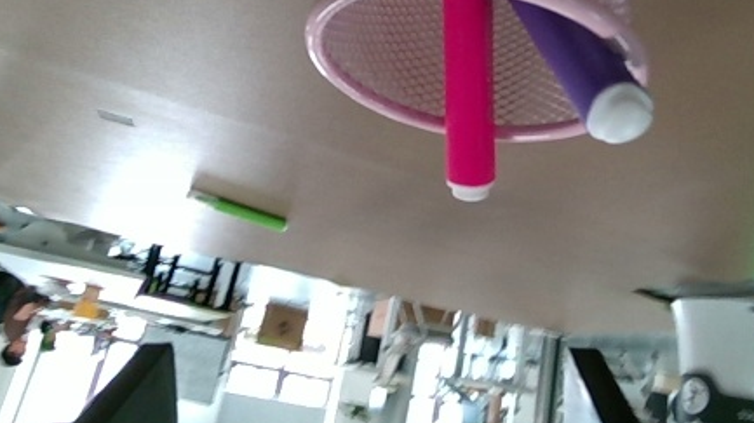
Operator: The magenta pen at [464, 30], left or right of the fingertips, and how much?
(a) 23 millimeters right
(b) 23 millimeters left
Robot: (a)
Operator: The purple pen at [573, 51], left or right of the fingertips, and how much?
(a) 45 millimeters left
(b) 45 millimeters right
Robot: (b)
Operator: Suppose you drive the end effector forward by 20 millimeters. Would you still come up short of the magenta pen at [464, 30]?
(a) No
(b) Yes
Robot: (b)
